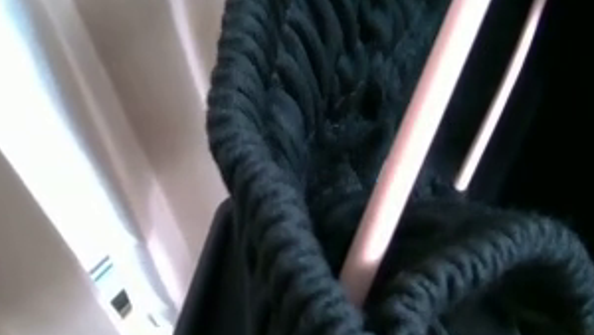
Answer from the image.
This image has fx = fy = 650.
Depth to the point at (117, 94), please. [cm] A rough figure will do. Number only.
78
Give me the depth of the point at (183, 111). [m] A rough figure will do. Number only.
0.90
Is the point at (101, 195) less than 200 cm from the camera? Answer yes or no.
Yes
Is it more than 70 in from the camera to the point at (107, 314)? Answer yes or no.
No
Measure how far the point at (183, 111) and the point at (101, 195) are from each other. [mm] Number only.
161
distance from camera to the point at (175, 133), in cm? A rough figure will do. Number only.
92
